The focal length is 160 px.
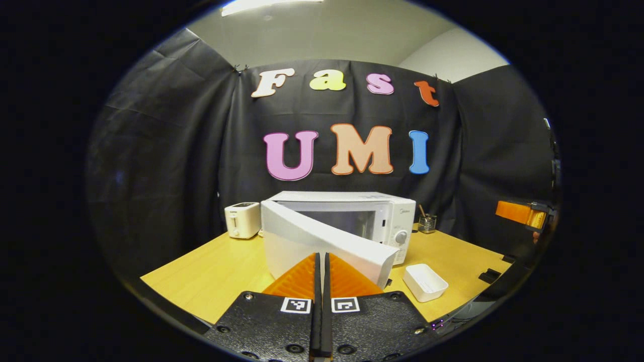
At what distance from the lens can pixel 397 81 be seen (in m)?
0.808

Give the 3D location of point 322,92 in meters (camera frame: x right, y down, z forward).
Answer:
(0.012, -0.631, 0.831)

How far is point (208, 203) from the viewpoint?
728mm

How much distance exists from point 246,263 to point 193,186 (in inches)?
20.54

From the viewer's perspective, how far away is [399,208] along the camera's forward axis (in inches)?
14.71

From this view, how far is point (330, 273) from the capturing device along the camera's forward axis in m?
0.105

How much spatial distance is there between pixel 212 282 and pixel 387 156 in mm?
952

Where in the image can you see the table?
[211, 271]

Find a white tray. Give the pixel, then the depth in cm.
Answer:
[425, 281], 23.3 cm

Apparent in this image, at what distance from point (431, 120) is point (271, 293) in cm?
119.1

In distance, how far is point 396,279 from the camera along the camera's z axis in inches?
12.75

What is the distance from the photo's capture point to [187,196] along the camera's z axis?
0.572 m

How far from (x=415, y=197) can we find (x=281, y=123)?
912 millimetres

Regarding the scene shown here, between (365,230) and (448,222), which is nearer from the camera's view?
(365,230)

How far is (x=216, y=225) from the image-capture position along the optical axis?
781 mm

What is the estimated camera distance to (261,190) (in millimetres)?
863

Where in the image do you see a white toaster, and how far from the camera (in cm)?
(242, 220), 64.1 cm

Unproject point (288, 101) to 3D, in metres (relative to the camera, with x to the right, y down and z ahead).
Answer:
(-0.194, -0.561, 0.841)

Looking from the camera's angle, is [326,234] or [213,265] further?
[213,265]

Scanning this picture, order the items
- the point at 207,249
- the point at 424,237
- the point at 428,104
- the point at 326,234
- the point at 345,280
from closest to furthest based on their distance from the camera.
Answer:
the point at 345,280
the point at 326,234
the point at 207,249
the point at 424,237
the point at 428,104

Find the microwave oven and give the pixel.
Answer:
(347, 220)
